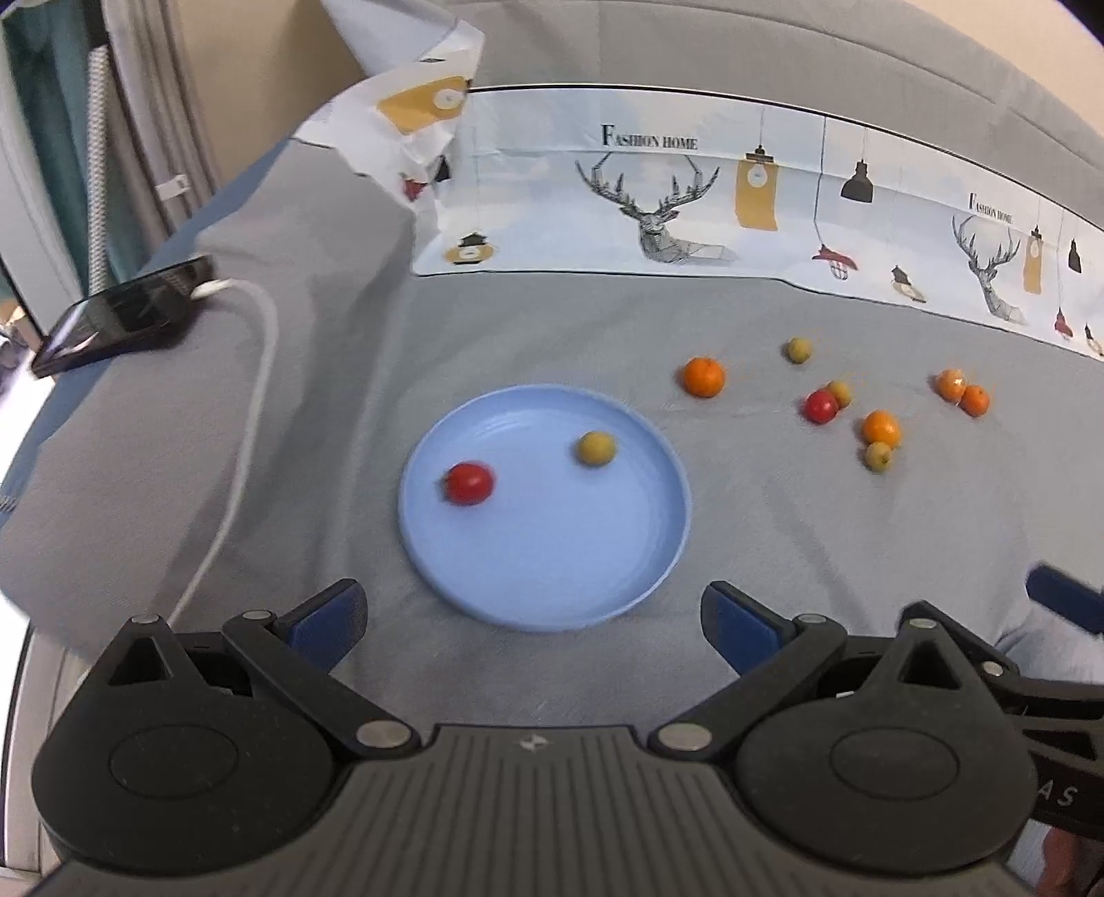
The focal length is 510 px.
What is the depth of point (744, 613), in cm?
11.3
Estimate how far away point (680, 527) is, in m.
0.335
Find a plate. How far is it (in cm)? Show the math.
Position in the image: (553, 592)
Opposite edges: (398, 508), (689, 508)
Size in the image = 689 − 398 = 291 px
Physical size ≈ 19.8 cm
Distance = focal length × physical size ÷ size in the image = 510 × 19.8 ÷ 291 = 34.7 cm
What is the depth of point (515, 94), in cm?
52.0
